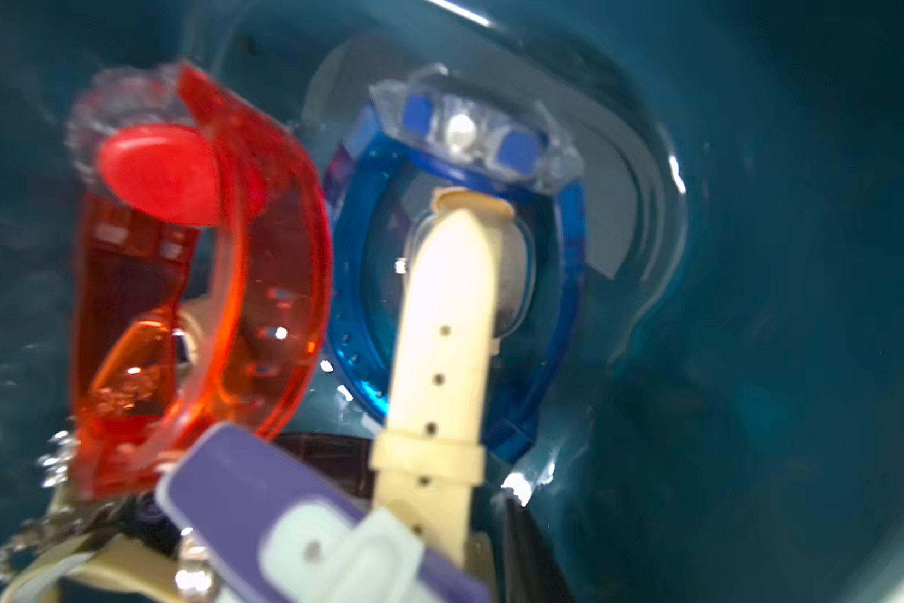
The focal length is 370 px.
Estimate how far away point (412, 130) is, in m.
0.064
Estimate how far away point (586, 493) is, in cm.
10.4
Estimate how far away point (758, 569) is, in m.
0.057
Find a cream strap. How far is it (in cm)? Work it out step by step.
Position in the image: (427, 497)
Endpoints: (393, 364), (486, 383)
Size in the image = √((486 - 393)² + (383 - 364)²) = 95 px
Real size ≈ 1.4 cm
Distance = focal length × real size / size in the image = 370 × 1.4 / 95 = 5.5 cm
